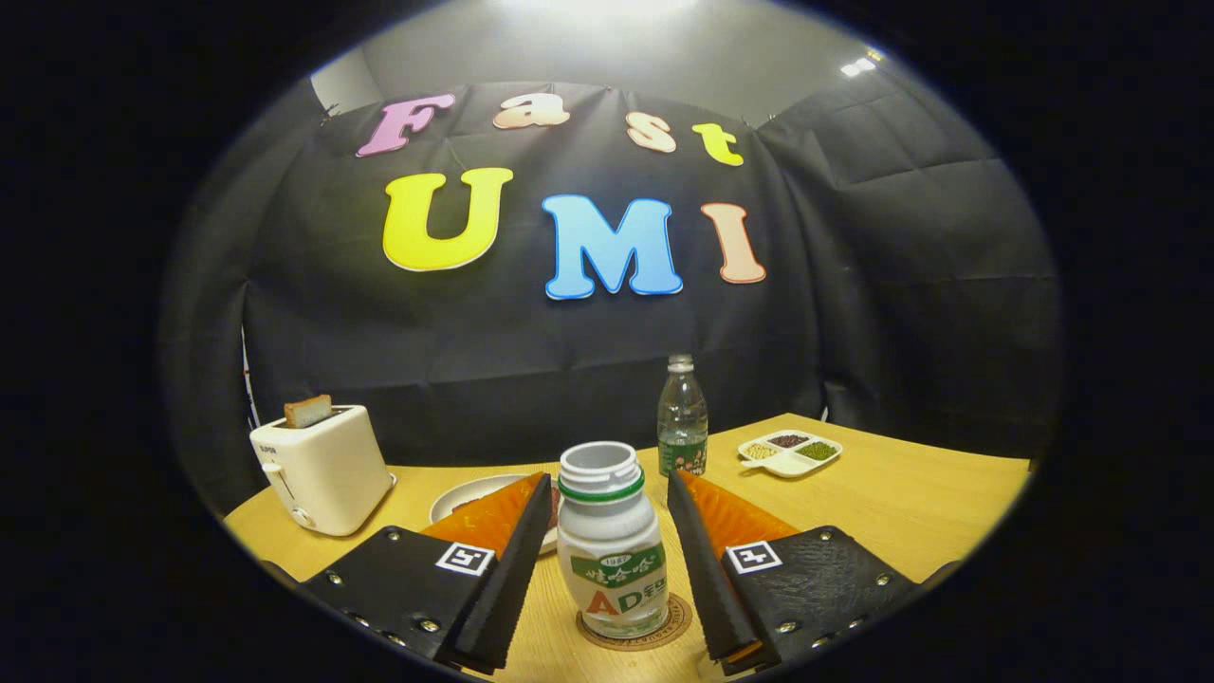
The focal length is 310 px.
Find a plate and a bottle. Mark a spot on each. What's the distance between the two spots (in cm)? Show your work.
Plate: pixel (482, 487), depth ~ 31.6 cm
Bottle: pixel (680, 404), depth ~ 29.1 cm
Gap across the image ~ 25.5 cm
Depth gap = 31.6 - 29.1 = 2.5 cm
Straight-line distance = sqrt(gap across the image**2 + depth gap**2) = sqrt(25.5**2 + 2.5**2) = 25.6 cm
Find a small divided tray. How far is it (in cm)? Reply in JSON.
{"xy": [769, 452], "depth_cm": 39.0}
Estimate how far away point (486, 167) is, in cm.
58.9
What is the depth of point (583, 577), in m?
0.102
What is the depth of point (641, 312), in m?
0.701
